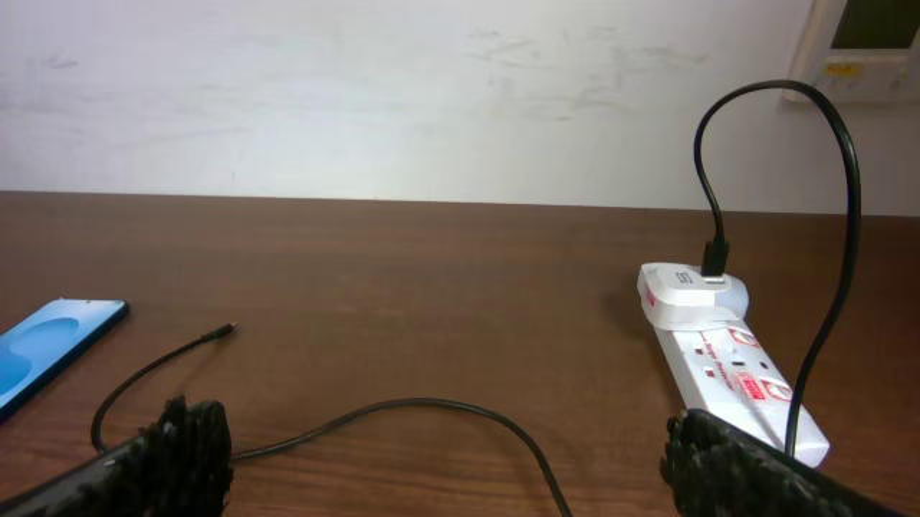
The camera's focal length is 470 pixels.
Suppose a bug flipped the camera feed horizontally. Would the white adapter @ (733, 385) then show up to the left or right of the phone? left
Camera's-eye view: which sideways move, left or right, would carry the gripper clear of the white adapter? left
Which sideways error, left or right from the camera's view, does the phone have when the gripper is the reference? left
